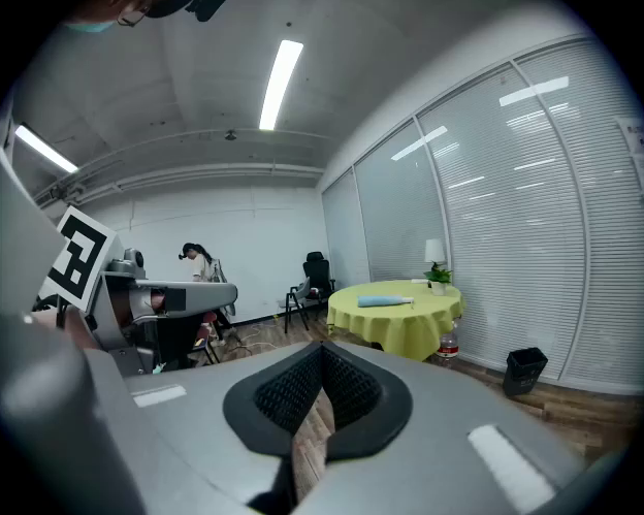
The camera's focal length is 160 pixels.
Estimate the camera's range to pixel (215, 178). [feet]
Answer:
About 8.1 feet.
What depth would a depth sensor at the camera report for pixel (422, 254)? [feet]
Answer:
About 4.5 feet.
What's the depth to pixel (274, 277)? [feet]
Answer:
About 9.4 feet.
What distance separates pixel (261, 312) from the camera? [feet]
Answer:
About 9.0 feet.
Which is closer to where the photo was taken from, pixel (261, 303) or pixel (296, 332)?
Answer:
Pixel (296, 332).
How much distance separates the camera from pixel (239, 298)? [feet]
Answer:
About 8.5 feet.
